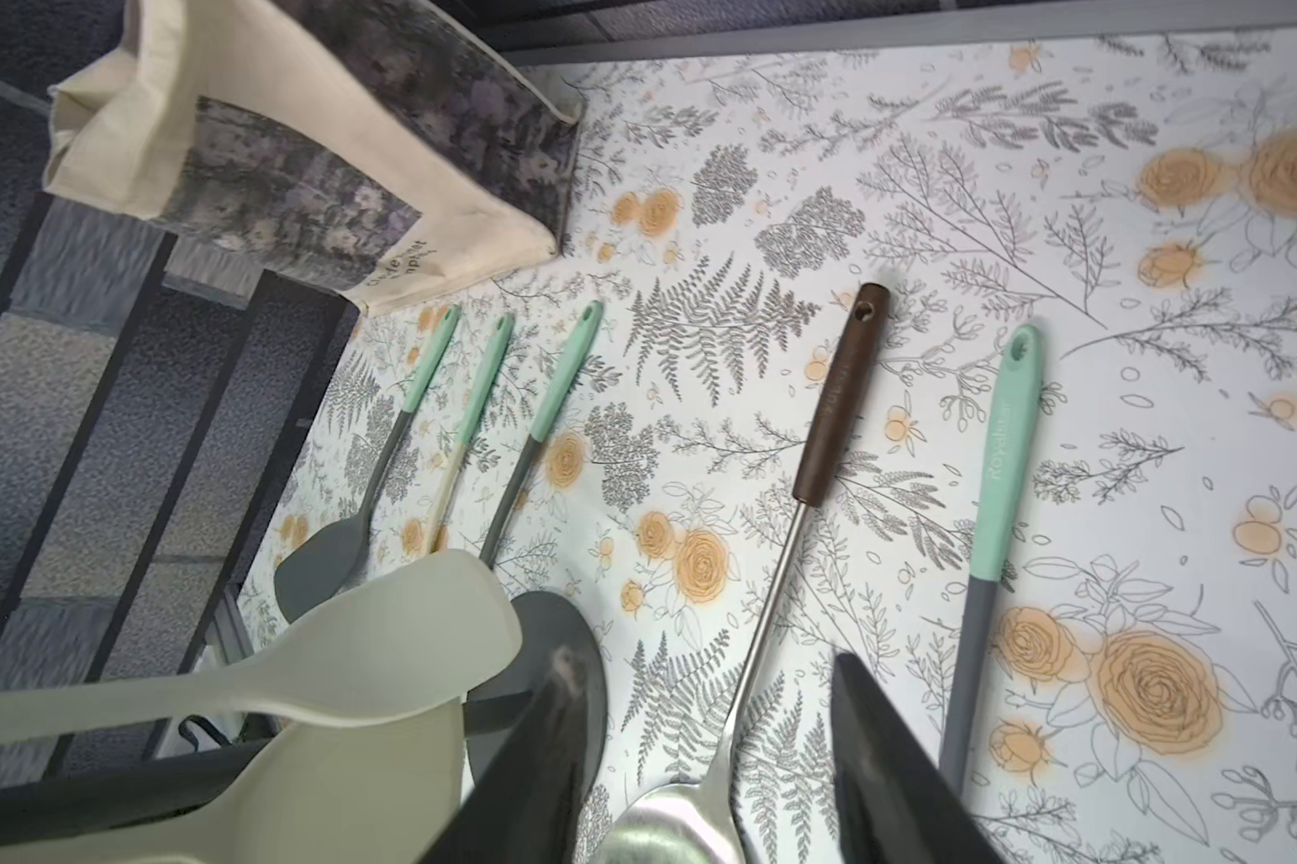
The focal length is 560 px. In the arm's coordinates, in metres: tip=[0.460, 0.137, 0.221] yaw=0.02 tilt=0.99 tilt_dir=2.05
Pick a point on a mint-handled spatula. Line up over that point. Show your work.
Mint-handled spatula: pixel (1014, 410)
Spot straight below the gripper: (957, 640)
Offset right in the image ≈ 0.040 m
Offset up in the image ≈ 0.092 m
Image right, in the arm's axes = (cos(yaw), sin(yaw)) = (cos(0.02), sin(0.02)) = (1.000, 0.020)
Image up, in the arm's axes = (-sin(yaw), cos(yaw)) = (-0.020, 1.000)
Move = offset right × image right + offset up × image up = 0.040 × (1.000, 0.020) + 0.092 × (-0.020, 1.000) = (0.038, 0.093) m
New position = tip + move = (0.460, 0.137) + (0.038, 0.093) = (0.498, 0.230) m
Length of the move = √(0.038² + 0.093²) = 0.100 m
Lined up already (within 0.02 m)? 0.100 ≥ 0.02, so no
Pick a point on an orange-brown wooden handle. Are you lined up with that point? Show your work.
Orange-brown wooden handle: pixel (868, 312)
Spot straight below the gripper: (957, 640)
Offset right in the image ≈ -0.020 m
Offset up in the image ≈ 0.153 m
Image right, in the arm's axes = (cos(yaw), sin(yaw)) = (cos(0.02), sin(0.02)) = (1.000, 0.020)
Image up, in the arm's axes = (-sin(yaw), cos(yaw)) = (-0.020, 1.000)
Move = offset right × image right + offset up × image up = -0.020 × (1.000, 0.020) + 0.153 × (-0.020, 1.000) = (-0.023, 0.153) m
New position = tip + move = (0.460, 0.137) + (-0.023, 0.153) = (0.437, 0.290) m
Length of the move = √((-0.023)² + 0.153²) = 0.155 m
Lined up (within 0.02 m)? 0.155 ≥ 0.02, so no
